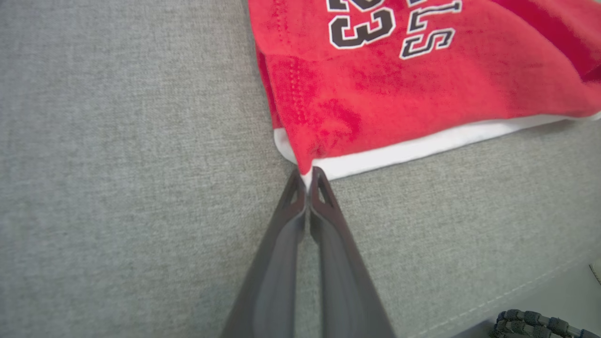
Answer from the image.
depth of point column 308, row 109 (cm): 10.3
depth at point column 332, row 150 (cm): 10.5
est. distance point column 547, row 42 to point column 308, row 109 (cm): 12.8
